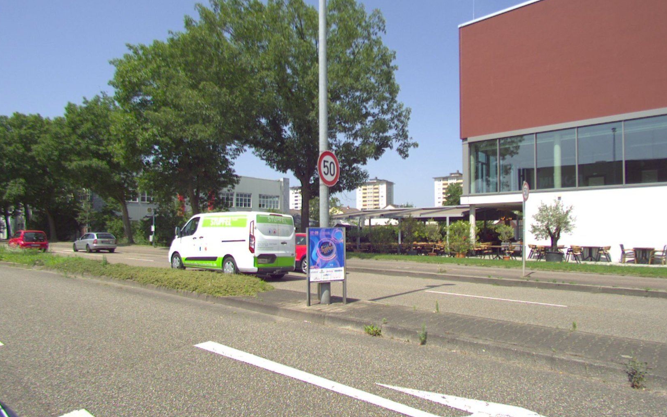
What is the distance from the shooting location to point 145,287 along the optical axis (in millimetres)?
9556

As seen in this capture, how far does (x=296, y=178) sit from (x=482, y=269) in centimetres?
1241

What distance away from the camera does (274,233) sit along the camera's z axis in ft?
34.2

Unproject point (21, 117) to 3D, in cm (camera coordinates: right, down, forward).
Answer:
(-4011, -1138, 5249)

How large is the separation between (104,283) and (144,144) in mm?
17361

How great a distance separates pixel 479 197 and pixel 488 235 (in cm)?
754

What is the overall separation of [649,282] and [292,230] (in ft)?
33.4

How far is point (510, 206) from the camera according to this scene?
26738 millimetres

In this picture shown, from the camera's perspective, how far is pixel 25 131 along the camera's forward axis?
50.4m

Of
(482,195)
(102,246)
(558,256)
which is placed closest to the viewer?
(558,256)

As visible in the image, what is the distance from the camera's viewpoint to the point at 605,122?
20.9m

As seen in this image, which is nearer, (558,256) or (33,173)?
(558,256)

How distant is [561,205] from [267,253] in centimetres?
1465

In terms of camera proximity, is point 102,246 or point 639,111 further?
point 102,246

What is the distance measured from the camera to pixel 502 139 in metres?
24.1

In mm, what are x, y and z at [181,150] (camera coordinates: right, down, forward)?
(-9665, -3582, 26007)

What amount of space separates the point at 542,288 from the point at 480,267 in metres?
4.31

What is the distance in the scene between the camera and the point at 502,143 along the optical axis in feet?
81.2

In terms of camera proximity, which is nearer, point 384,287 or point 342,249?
point 342,249

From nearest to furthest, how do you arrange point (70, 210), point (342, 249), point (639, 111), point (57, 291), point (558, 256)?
point (342, 249) < point (57, 291) < point (558, 256) < point (639, 111) < point (70, 210)

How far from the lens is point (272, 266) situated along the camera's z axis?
10286 millimetres

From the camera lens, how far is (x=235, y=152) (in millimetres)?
27223

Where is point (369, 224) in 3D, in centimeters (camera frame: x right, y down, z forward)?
(226, 103, 2594)
